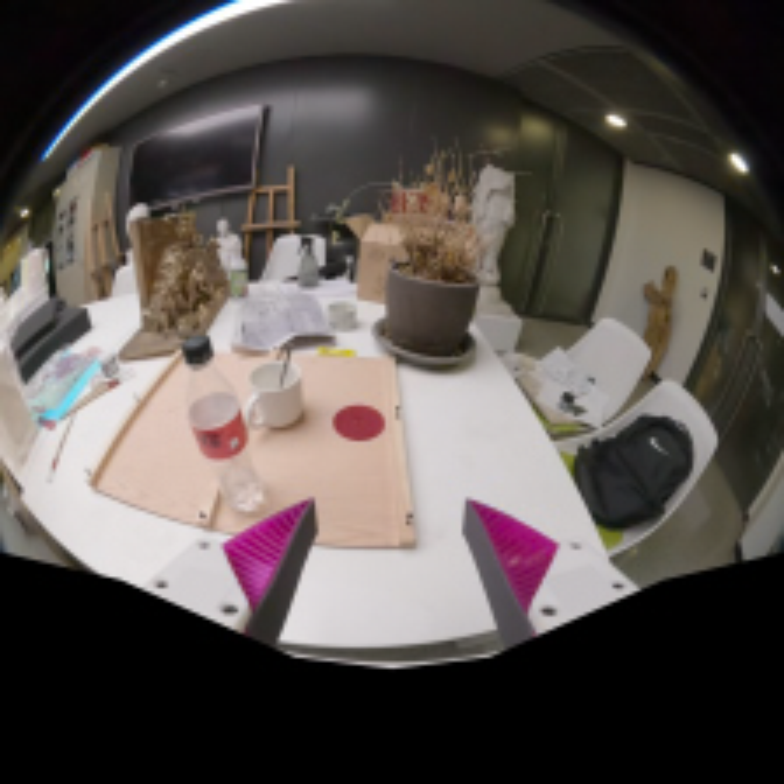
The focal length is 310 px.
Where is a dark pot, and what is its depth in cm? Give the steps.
Pixel: (421, 316)
Edges: (386, 306), (468, 323)
Span in the image = √((468 − 386)² + (323 − 306)²) = 84 px
True span ≈ 19.3 cm
Distance from the camera = focal length × true span ÷ span in the image = 310 × 19.3 ÷ 84 = 71.2 cm
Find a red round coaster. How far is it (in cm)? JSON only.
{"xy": [355, 421], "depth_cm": 53.1}
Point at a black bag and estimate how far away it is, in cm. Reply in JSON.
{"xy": [624, 481], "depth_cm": 68.9}
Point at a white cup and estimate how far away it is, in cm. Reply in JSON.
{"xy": [274, 404], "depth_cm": 45.3}
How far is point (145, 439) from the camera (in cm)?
41.4
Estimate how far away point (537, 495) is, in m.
0.435
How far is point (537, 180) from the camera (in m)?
2.368
